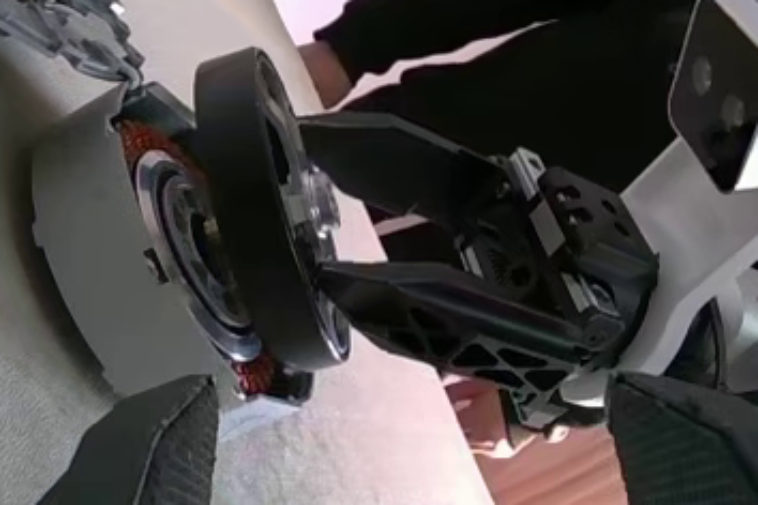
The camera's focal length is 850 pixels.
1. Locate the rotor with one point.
(x=255, y=215)
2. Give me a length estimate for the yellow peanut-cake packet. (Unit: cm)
I'd need a view that shows the yellow peanut-cake packet, and this one doesn't.
